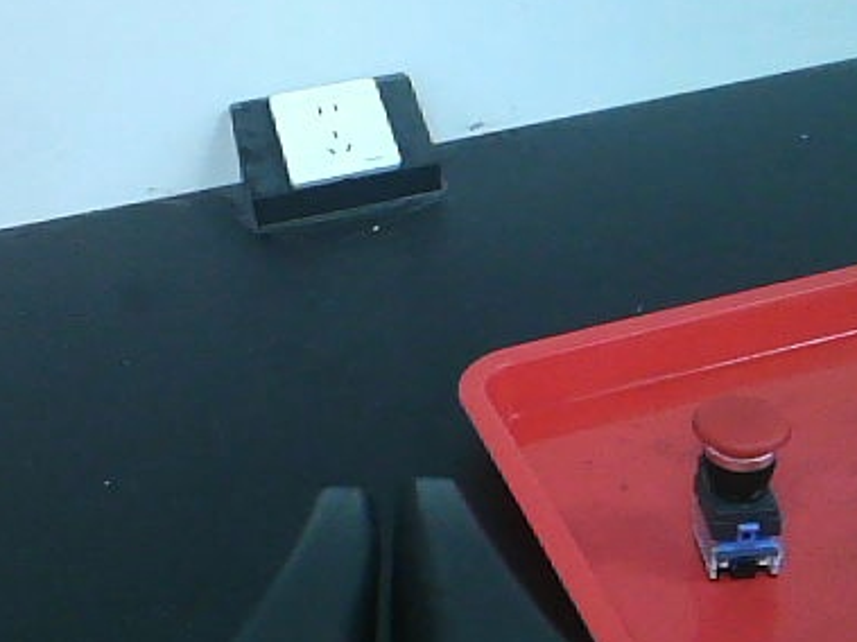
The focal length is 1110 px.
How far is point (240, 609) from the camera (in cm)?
50.7
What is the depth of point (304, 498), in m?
0.57
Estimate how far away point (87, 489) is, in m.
0.59
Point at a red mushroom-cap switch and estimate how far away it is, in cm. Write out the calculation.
Pixel: (740, 426)
Edges: (713, 401), (769, 457)
Apparent size = sqrt((769 - 713)^2 + (457 - 401)^2) = 79 px
Actual size ≈ 3.3 cm
Depth = focal length * actual size / apparent size = 1110 * 3.3 / 79 = 46.4 cm
